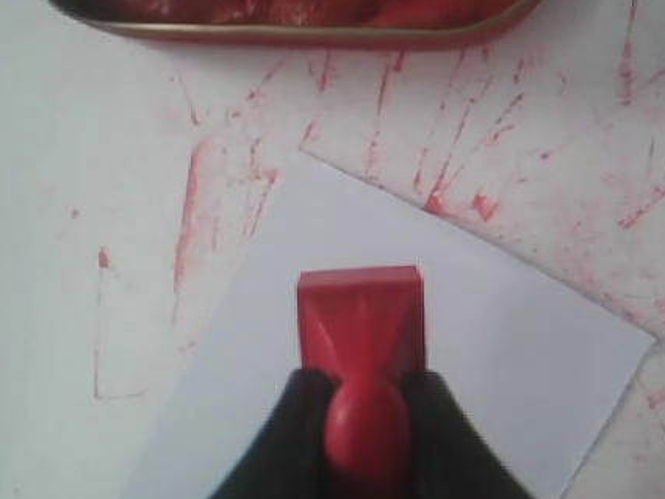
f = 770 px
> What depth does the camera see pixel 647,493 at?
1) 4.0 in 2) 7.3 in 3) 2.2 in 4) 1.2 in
2)
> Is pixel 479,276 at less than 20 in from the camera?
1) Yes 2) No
1)
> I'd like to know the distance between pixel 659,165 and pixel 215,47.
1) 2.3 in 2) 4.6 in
2)
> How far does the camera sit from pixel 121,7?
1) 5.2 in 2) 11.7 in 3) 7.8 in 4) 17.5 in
3)
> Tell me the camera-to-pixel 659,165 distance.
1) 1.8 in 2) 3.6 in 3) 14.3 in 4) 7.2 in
4)
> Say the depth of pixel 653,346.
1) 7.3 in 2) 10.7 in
1)
